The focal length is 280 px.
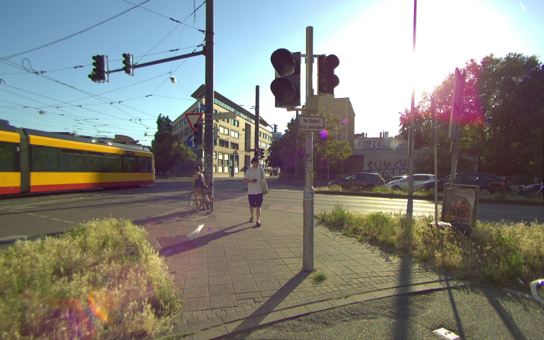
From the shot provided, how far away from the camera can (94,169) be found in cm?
1785

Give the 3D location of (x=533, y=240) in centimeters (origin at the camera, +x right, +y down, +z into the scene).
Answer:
(477, 120, 514)

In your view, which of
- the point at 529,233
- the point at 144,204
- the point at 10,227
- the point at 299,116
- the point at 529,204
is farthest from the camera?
the point at 529,204

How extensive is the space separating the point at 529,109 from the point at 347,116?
40.4 m

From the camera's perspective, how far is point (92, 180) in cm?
1776

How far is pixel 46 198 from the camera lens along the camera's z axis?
40.9ft

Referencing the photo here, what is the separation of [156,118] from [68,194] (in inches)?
2359

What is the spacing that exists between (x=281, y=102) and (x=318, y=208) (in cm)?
666

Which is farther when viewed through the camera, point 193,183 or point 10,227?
point 193,183

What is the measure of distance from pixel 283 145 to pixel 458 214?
37.4 metres

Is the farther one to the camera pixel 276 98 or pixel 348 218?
pixel 348 218

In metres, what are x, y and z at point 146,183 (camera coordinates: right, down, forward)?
(-12.06, 1.02, 26.47)

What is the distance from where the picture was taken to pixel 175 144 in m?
60.0

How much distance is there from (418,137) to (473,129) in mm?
21064

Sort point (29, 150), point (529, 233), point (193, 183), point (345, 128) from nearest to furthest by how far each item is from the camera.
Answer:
point (529, 233), point (193, 183), point (29, 150), point (345, 128)

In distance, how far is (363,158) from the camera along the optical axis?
42.8 m

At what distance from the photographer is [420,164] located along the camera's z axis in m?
32.7

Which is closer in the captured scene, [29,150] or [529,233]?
[529,233]

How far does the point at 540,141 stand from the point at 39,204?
39.5m

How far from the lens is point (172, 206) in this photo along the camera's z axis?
1067 centimetres

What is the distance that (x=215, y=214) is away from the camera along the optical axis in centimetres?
888

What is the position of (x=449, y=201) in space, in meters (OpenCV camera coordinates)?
(4.36, 0.71, 6.94)

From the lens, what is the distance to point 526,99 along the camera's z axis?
3418 cm
